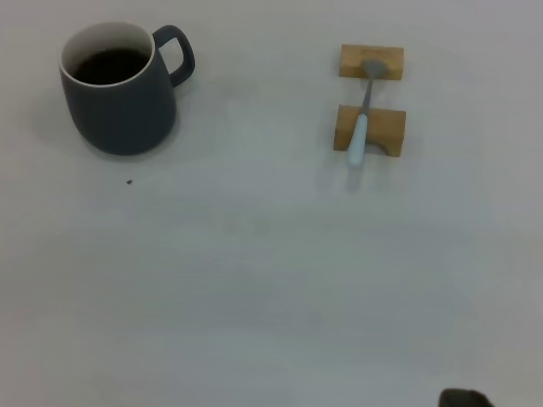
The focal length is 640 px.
Question: To turn away from the cup, should the wrist camera pan right or left? Return JSON.
Answer: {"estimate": "right"}

Question: If only the right half of the picture were blacked out, would the cup be mostly blacked out too? Return JSON.
Answer: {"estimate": "no"}

